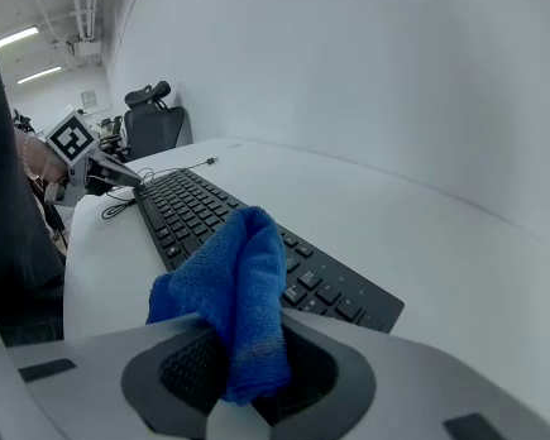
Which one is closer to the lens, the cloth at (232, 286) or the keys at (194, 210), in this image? the cloth
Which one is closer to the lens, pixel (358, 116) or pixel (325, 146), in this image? pixel (358, 116)
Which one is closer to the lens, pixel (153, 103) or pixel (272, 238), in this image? pixel (272, 238)
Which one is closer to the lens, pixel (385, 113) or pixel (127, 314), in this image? pixel (127, 314)
